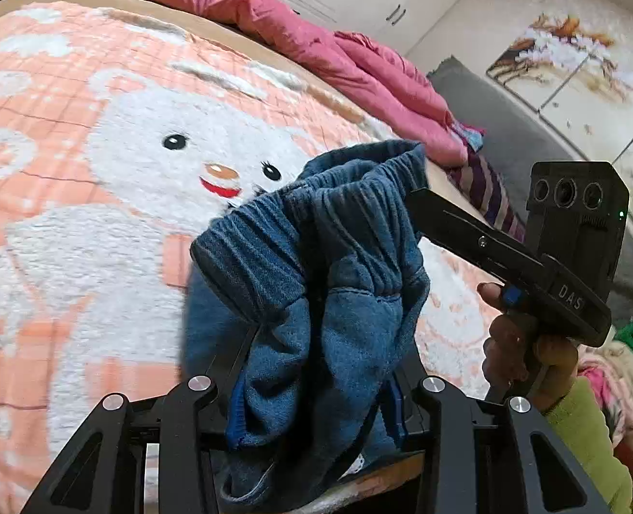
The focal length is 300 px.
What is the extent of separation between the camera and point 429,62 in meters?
2.21

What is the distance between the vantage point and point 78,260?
0.14m

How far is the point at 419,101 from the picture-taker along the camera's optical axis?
1063mm

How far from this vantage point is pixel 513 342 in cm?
16.0

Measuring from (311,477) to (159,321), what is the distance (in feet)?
0.40

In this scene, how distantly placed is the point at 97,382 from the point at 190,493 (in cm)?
11.8

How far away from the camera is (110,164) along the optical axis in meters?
0.19

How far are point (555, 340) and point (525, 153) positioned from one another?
164.7 cm

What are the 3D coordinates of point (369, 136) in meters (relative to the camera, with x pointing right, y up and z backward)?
(0.126, 0.289, -0.665)

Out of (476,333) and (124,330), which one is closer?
(124,330)

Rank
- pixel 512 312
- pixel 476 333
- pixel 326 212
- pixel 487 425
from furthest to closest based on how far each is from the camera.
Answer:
pixel 476 333 > pixel 512 312 > pixel 326 212 > pixel 487 425

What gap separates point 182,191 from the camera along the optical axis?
0.753 ft

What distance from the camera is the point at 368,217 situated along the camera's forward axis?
8.5 centimetres

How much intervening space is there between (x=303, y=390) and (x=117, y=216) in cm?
17.6

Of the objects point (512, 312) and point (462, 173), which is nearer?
point (512, 312)

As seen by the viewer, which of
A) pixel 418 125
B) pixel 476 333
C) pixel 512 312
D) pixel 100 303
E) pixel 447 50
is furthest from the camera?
pixel 447 50

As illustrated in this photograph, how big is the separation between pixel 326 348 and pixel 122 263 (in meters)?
0.15

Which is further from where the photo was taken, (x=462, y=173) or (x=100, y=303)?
(x=462, y=173)

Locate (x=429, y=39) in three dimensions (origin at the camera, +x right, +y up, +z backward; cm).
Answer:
(112.2, 215.9, -220.9)

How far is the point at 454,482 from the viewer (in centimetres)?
4.2

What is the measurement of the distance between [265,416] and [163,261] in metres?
0.14

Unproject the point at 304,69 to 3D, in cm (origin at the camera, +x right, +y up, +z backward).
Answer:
(-3.9, 63.5, -86.4)

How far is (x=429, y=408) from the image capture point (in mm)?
69
